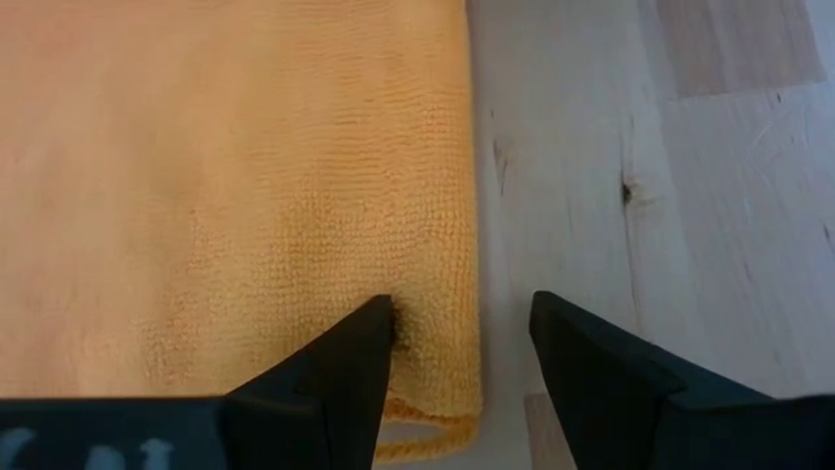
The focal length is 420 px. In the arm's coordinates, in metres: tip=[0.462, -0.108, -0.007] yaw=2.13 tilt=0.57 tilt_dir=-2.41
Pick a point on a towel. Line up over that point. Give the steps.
Towel: at (239, 182)
Where the gripper would land: (460, 313)
Error right in the image ≈ -0.065 m
Error up in the image ≈ 0.038 m
Image right, in the arm's axes = (cos(yaw), sin(yaw)) = (cos(2.13), sin(2.13)) = (-0.531, 0.848)
Image up, in the arm's axes = (-sin(yaw), cos(yaw)) = (-0.848, -0.531)
Move = error right × image right + error up × image up = -0.065 × (-0.531, 0.848) + 0.038 × (-0.848, -0.531) = (0.002, -0.075) m
Goal = tip + move = (0.462, -0.108) + (0.002, -0.075) = (0.464, -0.183) m
Distance to move = √(0.002² + (-0.075)²) = 0.075 m
Already lined up (within 0.02 m)? 0.075 ≥ 0.02, so no
